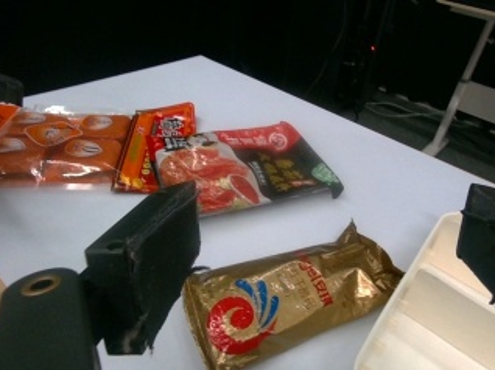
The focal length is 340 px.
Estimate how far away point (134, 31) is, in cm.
127.3
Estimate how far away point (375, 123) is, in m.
1.993
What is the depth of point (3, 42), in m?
0.943
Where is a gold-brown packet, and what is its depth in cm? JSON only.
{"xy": [262, 302], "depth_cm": 26.7}
